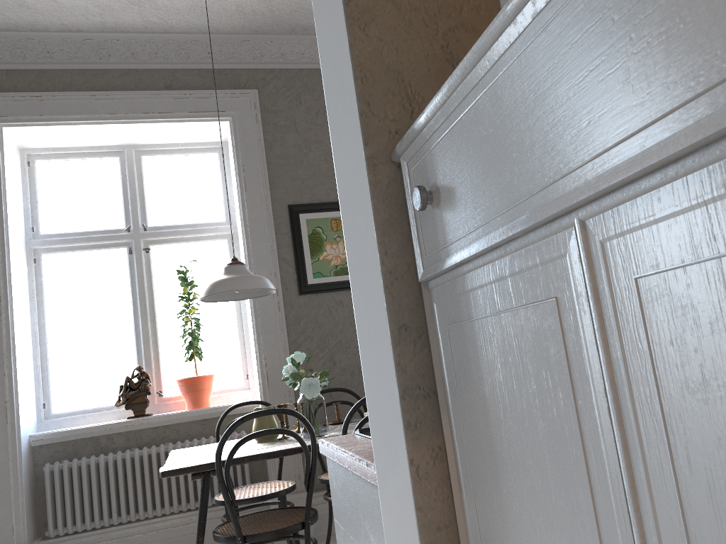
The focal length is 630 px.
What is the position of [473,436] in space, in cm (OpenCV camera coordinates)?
(9, 17, 66)

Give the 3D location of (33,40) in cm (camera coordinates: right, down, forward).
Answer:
(-220, -143, 387)

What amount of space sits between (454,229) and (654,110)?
11.9 inches

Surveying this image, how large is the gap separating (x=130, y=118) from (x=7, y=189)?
843 millimetres

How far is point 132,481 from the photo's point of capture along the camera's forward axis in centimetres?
379

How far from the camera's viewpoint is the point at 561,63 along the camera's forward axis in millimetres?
434

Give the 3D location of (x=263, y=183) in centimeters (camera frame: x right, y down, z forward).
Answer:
(-84, -59, 418)

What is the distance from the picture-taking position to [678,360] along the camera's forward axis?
36 cm

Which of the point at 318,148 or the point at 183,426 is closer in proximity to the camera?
the point at 183,426

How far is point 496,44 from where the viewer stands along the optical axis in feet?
1.68

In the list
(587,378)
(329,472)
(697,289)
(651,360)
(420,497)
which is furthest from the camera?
(329,472)

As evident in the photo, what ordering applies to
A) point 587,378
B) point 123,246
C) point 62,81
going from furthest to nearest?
point 123,246 > point 62,81 > point 587,378

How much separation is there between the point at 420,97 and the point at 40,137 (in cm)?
400

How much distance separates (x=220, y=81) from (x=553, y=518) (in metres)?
4.22

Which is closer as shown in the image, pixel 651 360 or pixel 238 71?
pixel 651 360

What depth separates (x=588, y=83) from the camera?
0.41m

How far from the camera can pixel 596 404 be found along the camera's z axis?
0.44 metres

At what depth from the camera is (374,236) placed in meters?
0.78

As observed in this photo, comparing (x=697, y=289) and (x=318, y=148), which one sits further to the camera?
(x=318, y=148)

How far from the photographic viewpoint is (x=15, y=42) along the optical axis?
3.86 meters

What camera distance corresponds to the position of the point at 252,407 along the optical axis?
410 cm

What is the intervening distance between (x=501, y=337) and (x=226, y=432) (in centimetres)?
202

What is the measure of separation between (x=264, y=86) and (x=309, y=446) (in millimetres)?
2662
